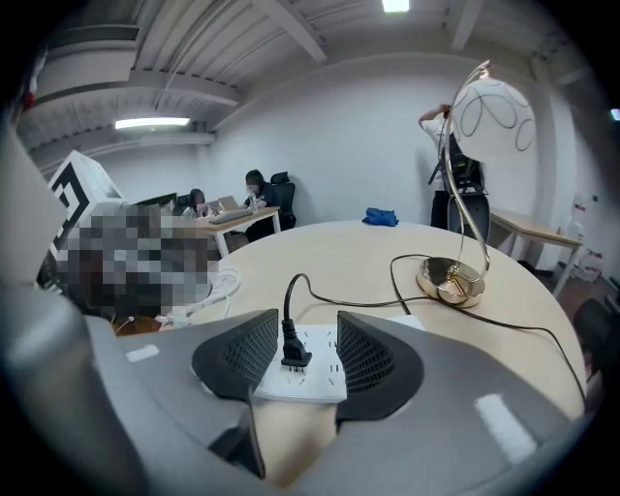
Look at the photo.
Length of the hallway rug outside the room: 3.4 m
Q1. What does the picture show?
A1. A fisheye view of an office-like room where a gripper is at a round table holding a power strip with a black plug and a gold lamp, with people in the background.

Q2. Quick one: depth of the black plug at x=293, y=352?
A2. 4.2 inches

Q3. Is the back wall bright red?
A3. No, it's white.

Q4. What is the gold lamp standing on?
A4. The round table.

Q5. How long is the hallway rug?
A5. The hallway rug is 3.4 m long.

